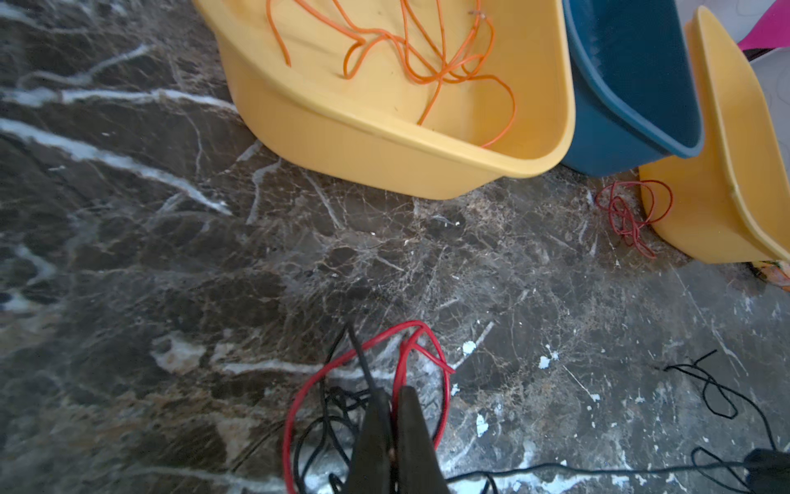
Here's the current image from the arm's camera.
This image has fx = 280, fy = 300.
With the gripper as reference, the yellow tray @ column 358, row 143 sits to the left.
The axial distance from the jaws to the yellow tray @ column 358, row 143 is 1.8 inches.
